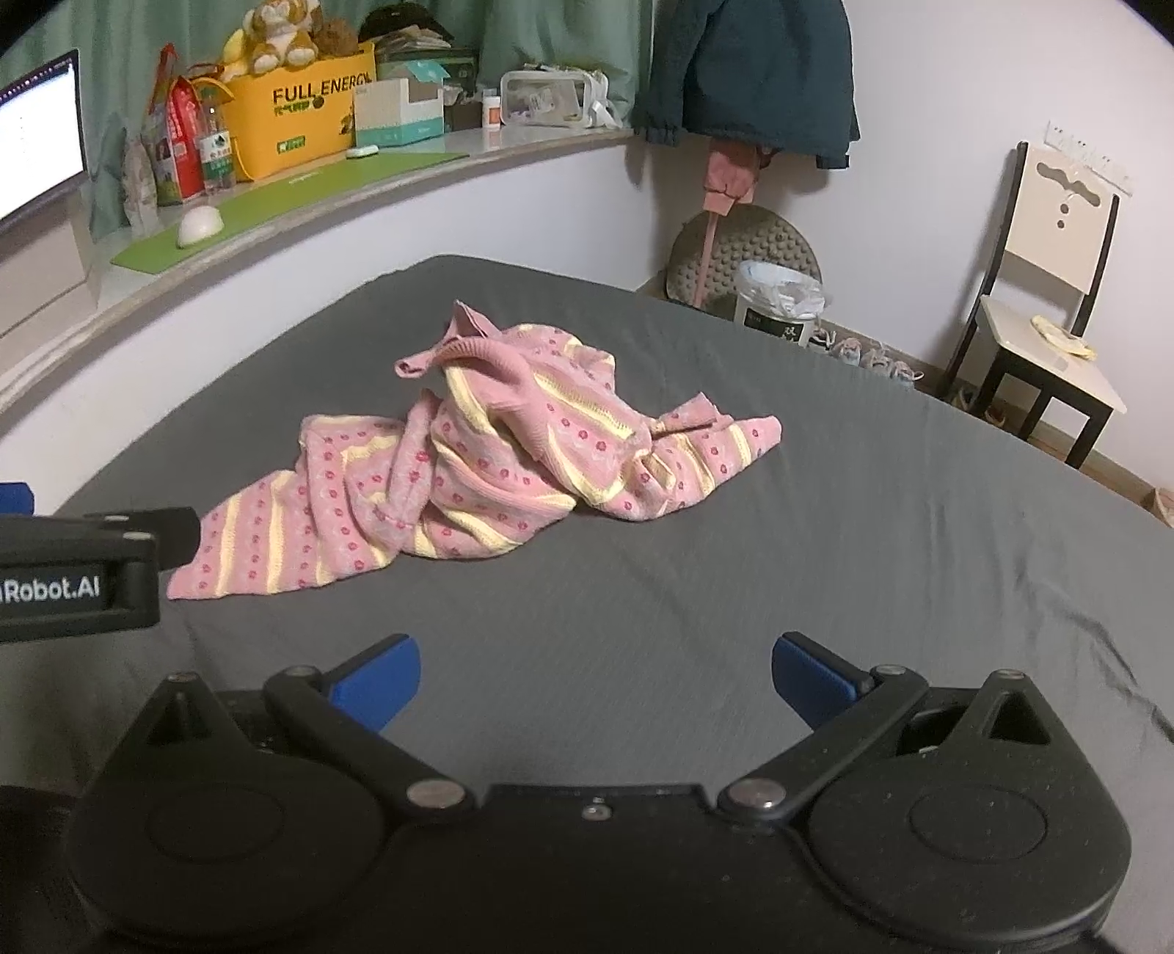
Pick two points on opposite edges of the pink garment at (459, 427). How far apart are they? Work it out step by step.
Actual span ≈ 15.7 cm
Endpoints: (444, 336), (482, 557)
Apparent span = √((482 − 444)² + (557 − 336)²) = 224 px
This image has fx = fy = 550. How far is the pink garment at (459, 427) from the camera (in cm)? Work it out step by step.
Distance = focal length × actual span / apparent span = 550 × 15.7 / 224 = 38.5 cm
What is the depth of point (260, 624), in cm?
32.7
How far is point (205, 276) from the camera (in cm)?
46.4
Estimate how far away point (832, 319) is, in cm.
162.6
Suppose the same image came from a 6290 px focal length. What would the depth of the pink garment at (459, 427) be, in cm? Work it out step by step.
Distance = focal length × actual span / apparent span = 6290 × 15.7 / 224 = 440.9 cm
